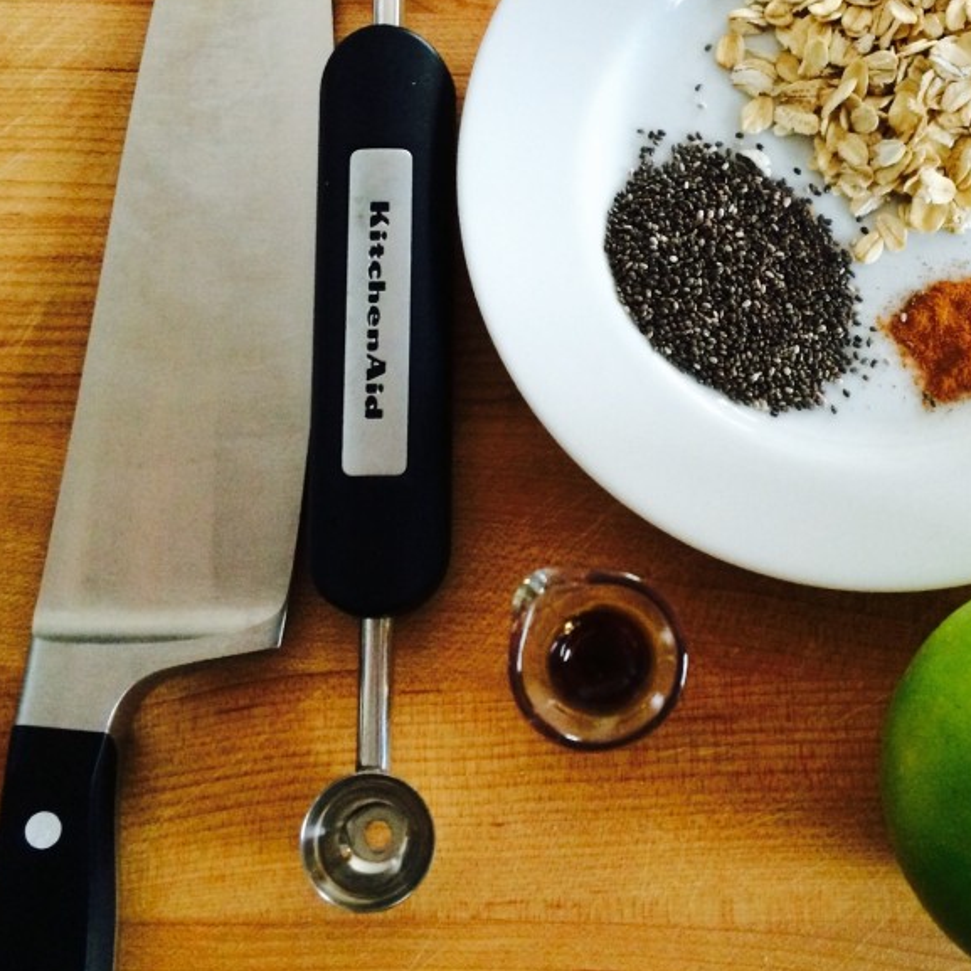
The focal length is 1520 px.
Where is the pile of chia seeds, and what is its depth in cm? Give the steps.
Location: (732, 276)
Endpoints: (636, 165), (825, 386)
Span in pixels = sqrt((825 - 636)^2 + (386 - 165)^2) = 291 px
Physical span: about 6.0 cm
Distance from the camera = focal length * physical span / span in pixels = 1520 * 6.0 / 291 = 31.3 cm
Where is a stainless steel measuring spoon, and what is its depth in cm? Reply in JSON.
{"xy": [377, 335], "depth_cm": 29.3}
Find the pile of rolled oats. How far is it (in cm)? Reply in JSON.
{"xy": [911, 71], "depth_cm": 31.7}
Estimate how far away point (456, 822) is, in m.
0.304
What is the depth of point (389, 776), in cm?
29.3
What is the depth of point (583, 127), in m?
0.316
